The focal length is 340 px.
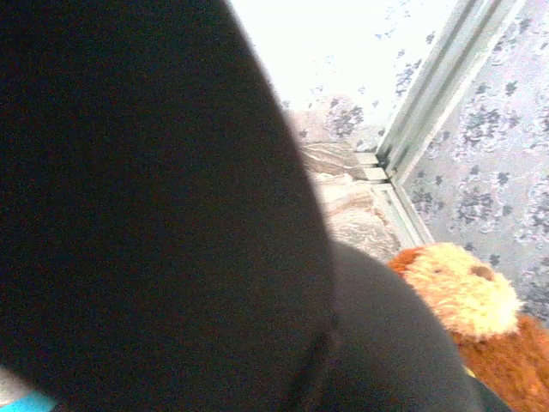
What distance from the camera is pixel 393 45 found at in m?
0.362

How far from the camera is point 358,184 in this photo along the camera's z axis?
0.406m

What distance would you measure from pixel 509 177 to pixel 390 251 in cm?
13.0

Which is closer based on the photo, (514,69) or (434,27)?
(514,69)

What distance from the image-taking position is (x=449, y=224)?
1.261 ft

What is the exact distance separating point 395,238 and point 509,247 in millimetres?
105

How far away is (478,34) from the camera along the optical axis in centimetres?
32.7

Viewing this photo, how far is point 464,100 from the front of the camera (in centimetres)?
35.6

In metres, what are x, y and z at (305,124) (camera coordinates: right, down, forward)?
(0.038, -0.103, 0.418)

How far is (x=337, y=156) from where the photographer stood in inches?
17.04

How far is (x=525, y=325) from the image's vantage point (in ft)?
0.812

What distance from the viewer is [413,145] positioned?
16.98 inches

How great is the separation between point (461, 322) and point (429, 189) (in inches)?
8.81

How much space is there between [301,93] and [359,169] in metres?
0.121

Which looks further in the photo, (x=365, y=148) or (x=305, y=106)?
(x=365, y=148)

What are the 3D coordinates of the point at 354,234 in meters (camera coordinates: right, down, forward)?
(0.084, 0.030, 0.357)

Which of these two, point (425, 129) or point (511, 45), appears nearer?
point (511, 45)
